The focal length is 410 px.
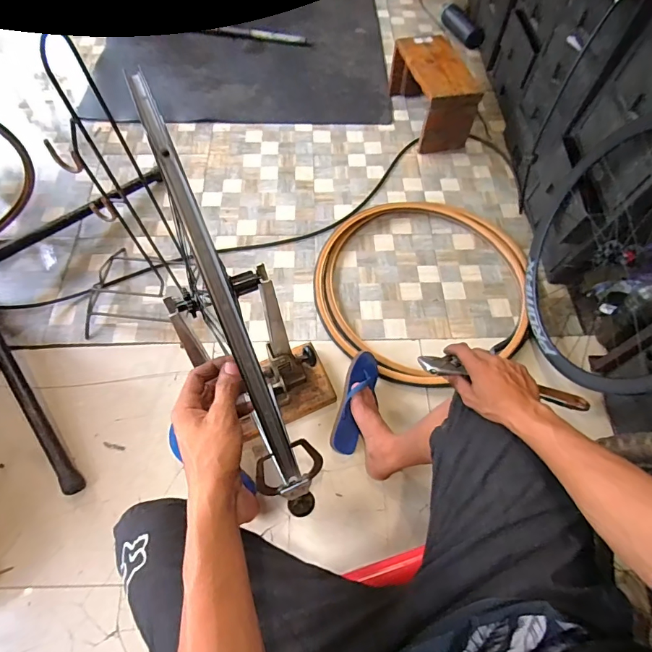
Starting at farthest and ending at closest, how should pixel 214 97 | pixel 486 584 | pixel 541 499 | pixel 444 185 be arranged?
pixel 214 97
pixel 444 185
pixel 541 499
pixel 486 584

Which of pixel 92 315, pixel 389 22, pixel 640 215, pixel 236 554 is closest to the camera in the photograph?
pixel 236 554

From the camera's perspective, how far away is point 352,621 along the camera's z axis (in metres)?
0.460

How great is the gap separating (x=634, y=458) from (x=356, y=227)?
1.003 m

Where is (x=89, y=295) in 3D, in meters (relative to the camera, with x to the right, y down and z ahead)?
(-0.688, -0.090, 1.210)

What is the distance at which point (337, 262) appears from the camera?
4.372 ft

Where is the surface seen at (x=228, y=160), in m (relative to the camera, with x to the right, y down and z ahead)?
(-0.359, -0.609, 1.531)

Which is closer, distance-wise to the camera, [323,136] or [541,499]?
[541,499]

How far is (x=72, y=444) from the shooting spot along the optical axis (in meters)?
1.061

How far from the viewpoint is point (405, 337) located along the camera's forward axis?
3.999ft

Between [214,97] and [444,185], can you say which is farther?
[214,97]

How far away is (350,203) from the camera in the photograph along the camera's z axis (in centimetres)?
147.2

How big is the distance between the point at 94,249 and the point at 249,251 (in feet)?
1.645

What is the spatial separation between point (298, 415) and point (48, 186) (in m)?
1.181

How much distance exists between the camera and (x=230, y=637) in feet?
1.135

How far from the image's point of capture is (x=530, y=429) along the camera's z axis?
528 mm

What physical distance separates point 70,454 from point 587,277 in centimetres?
150.6

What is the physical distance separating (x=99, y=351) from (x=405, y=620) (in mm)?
1040

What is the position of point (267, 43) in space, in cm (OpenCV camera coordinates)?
(-26.2, -127.1, 186.9)

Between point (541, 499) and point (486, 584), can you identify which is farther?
point (541, 499)

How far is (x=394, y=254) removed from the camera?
135.7cm

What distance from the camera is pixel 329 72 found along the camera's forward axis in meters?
1.897

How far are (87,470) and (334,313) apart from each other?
76.4 cm
